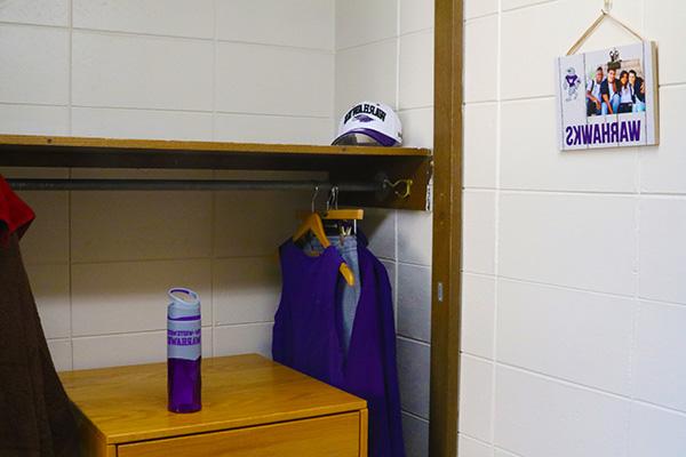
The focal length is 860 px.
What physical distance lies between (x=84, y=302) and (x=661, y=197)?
1.40 metres

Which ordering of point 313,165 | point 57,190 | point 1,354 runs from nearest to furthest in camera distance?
point 1,354
point 57,190
point 313,165

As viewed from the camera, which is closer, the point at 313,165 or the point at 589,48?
the point at 589,48

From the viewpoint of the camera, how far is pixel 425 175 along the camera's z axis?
2.04m

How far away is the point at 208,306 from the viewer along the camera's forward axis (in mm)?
2311

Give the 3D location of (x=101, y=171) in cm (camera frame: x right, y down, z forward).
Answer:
(-61, -14, 216)

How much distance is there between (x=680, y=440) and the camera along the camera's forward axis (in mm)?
1475

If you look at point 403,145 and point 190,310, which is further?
point 403,145

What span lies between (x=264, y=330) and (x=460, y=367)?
66 centimetres

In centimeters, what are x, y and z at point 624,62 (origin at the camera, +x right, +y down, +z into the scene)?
(50, -30, 153)

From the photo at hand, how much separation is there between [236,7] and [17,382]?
117cm

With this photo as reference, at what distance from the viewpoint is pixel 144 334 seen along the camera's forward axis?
224 centimetres

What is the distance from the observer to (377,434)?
2014mm

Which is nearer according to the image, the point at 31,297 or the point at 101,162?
the point at 31,297

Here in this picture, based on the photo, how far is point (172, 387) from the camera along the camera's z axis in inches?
68.6

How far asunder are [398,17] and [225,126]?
54 centimetres

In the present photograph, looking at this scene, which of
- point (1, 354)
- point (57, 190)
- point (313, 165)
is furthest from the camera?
point (313, 165)

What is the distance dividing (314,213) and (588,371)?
2.64 feet

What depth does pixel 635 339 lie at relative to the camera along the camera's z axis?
1542 mm

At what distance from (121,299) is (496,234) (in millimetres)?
982

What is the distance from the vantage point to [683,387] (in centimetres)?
146

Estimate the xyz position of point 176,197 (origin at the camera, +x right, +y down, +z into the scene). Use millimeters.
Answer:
(-439, -83, 2264)

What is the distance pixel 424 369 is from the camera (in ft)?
6.82
